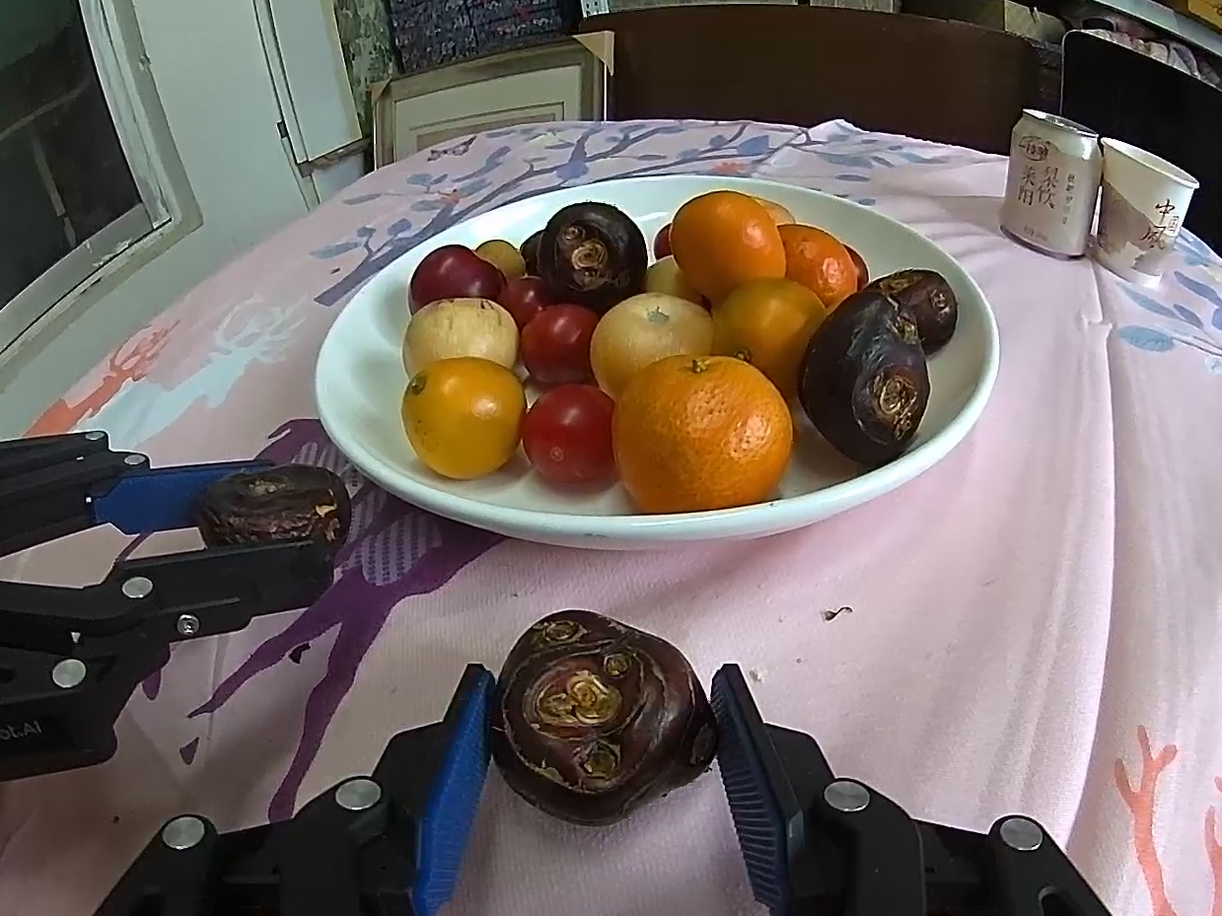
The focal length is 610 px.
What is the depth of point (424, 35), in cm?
112.2
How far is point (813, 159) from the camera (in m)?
0.402
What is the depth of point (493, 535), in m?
0.183
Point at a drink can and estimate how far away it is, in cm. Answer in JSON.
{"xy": [1053, 173], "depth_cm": 24.4}
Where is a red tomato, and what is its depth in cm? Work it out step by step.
Location: (565, 436)
Edge pixels: (566, 384), (568, 482)
Size in the image = sqrt((568 - 566)**2 + (482 - 384)**2) = 98 px
Actual size ~ 2.8 cm
Depth = focal length * actual size / size in the image = 610 * 2.8 / 98 = 17.4 cm
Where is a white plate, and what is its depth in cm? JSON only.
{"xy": [363, 378], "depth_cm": 21.6}
